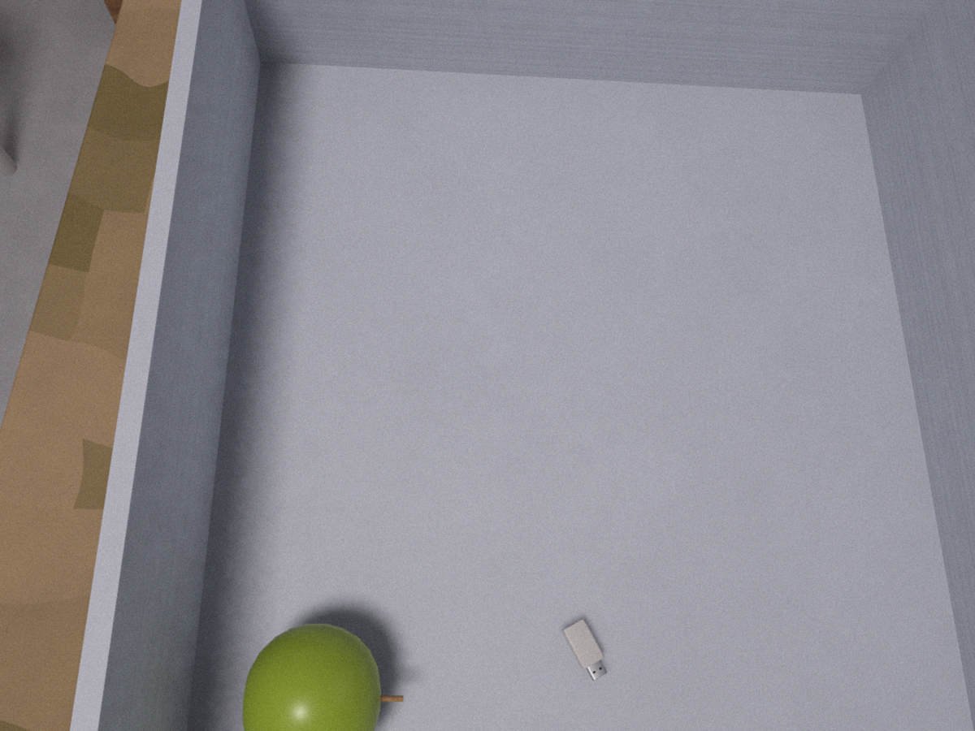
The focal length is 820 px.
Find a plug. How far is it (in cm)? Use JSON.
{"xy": [585, 648], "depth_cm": 39.8}
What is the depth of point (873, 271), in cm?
48.9
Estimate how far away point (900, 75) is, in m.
0.487
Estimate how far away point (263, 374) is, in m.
0.438
